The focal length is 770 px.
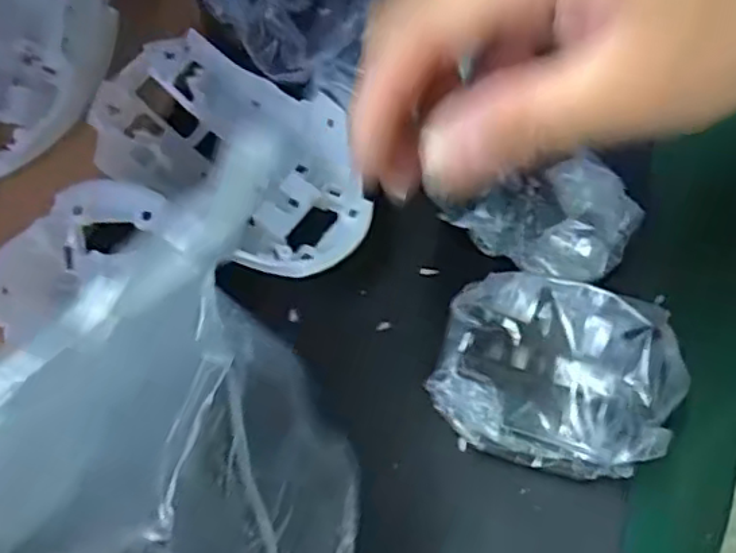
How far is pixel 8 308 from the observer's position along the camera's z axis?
9.89 inches

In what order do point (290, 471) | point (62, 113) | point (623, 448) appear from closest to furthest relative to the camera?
point (290, 471) < point (623, 448) < point (62, 113)

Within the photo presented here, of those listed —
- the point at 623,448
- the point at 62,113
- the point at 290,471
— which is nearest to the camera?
the point at 290,471

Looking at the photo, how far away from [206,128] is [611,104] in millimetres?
174

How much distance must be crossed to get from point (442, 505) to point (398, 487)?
0.016 m

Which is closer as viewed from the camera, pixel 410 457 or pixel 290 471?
pixel 290 471

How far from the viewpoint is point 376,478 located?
271 millimetres

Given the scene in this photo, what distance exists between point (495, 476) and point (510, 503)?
1.0cm

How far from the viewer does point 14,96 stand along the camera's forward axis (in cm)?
29.3

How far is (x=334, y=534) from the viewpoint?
0.616 ft

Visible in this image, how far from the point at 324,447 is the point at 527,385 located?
87 mm

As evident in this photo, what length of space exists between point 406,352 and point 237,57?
12.7 centimetres

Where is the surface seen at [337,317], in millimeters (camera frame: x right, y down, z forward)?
(-11, 15, 290)

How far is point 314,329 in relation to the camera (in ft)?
0.946

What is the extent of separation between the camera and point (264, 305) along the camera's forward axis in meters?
0.288

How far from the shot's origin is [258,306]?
0.287m

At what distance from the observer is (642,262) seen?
0.302 meters

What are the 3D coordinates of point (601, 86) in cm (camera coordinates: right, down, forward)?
(5.7, -4.6, 18.7)

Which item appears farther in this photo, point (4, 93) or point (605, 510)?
point (4, 93)

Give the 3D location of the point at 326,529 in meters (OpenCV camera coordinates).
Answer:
(-0.010, 0.061, 0.186)

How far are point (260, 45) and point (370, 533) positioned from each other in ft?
0.587

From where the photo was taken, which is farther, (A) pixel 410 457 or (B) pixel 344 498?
(A) pixel 410 457

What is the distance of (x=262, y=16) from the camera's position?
28.3 cm
